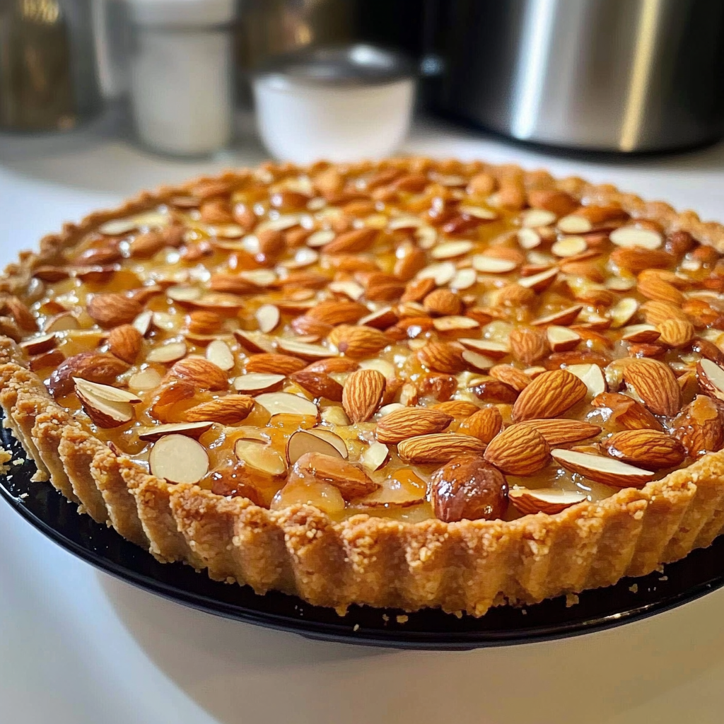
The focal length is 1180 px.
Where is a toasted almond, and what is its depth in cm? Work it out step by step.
Location: (602, 469)
Edge pixels: (551, 454), (652, 479)
Span in pixels = sqrt((652 - 551)^2 + (479 - 454)^2) = 104 px
Physical span ≈ 2.7 cm
Distance = focal length * physical span / span in pixels = 1180 * 2.7 / 104 = 30.6 cm
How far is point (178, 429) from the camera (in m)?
0.317
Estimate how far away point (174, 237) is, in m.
0.420
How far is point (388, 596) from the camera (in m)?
0.289
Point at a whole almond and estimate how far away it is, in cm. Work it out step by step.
Location: (438, 447)
Edge pixels: (397, 451), (483, 443)
Span in pixels = sqrt((483 - 397)^2 + (451 - 443)^2) = 86 px
Physical span ≈ 2.3 cm
Distance = focal length * physical span / span in pixels = 1180 * 2.3 / 86 = 31.6 cm
